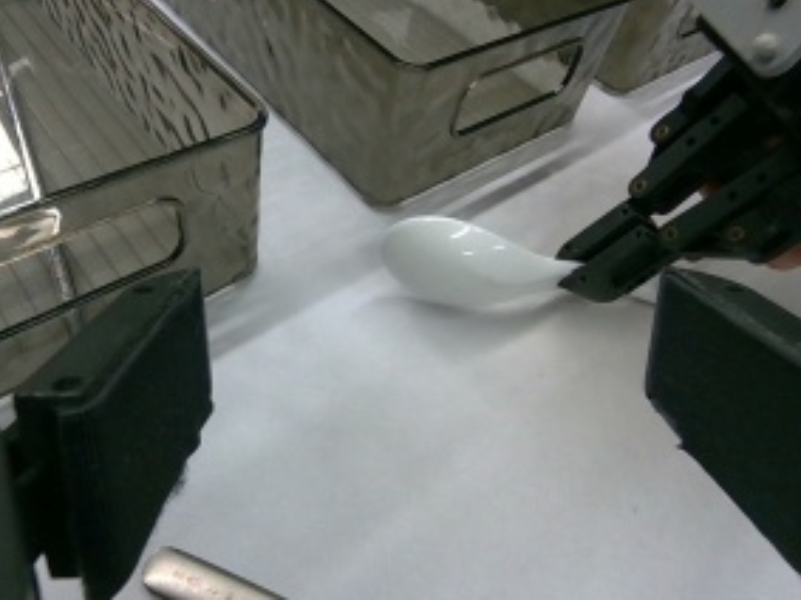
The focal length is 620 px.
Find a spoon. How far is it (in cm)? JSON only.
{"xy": [459, 267], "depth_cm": 23.4}
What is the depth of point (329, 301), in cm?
24.7
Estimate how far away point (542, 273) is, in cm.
23.9
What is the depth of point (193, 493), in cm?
19.1
